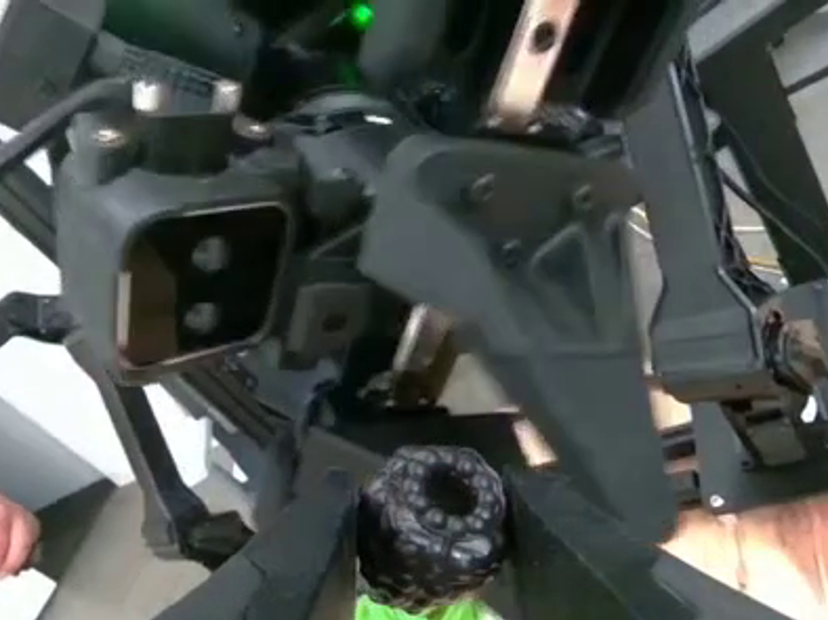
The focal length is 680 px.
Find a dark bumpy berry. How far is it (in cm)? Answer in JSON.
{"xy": [431, 501], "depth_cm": 9.8}
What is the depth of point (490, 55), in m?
0.11
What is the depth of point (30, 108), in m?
0.14
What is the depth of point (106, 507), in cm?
386.9
